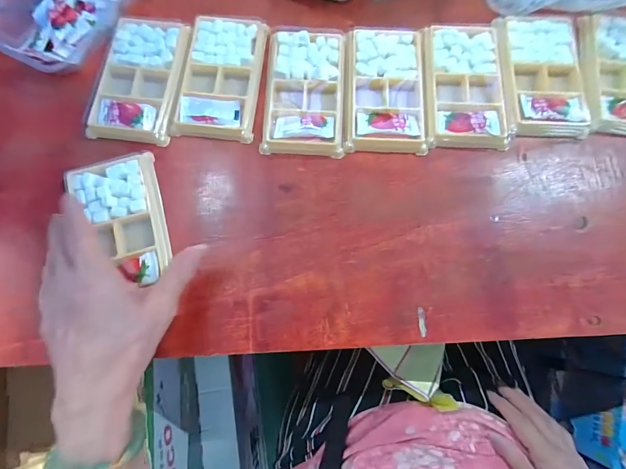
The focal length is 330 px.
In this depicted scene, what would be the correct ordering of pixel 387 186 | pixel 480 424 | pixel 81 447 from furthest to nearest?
1. pixel 480 424
2. pixel 387 186
3. pixel 81 447

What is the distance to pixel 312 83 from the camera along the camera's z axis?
324mm

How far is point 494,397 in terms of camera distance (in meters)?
0.392

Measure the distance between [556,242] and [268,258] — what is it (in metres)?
0.266

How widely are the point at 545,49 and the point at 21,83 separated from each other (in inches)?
21.31

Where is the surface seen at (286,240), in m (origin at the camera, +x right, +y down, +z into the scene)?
(-0.024, 0.005, 0.298)

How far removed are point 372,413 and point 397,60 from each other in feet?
1.293

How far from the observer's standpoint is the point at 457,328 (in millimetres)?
279

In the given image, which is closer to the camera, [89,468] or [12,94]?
[89,468]

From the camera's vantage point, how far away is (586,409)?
1.932ft

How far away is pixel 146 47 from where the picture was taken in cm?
33.3

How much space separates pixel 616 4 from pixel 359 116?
0.904 ft

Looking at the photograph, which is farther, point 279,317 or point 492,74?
point 492,74

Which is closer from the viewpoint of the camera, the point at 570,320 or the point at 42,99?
the point at 570,320

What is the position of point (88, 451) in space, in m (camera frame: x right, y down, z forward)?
(-0.138, 0.133, 0.199)

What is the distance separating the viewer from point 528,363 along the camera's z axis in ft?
2.388

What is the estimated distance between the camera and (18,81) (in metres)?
0.338

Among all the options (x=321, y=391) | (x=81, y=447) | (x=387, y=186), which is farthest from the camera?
(x=321, y=391)

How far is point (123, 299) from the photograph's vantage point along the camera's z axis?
220mm

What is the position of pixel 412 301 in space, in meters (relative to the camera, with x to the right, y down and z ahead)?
(0.087, 0.059, 0.285)

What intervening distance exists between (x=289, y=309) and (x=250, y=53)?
0.259 m

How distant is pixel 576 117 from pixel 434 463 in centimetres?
35.5

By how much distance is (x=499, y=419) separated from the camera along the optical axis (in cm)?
37.1
